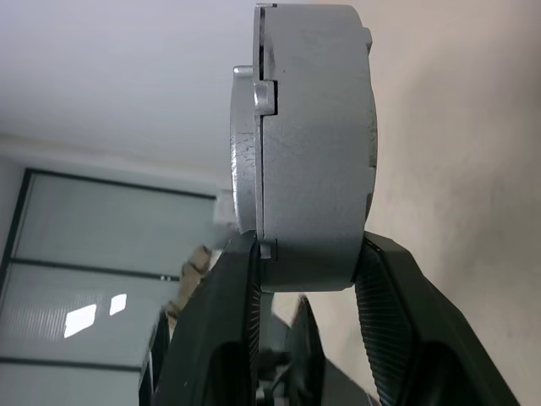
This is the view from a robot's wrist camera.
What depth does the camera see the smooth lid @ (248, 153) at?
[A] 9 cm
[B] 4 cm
[A] 9 cm
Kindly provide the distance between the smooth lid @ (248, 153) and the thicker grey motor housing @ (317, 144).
2 cm
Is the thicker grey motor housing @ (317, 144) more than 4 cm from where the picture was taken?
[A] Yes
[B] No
[A] Yes
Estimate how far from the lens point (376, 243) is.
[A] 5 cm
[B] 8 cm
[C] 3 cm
[B] 8 cm
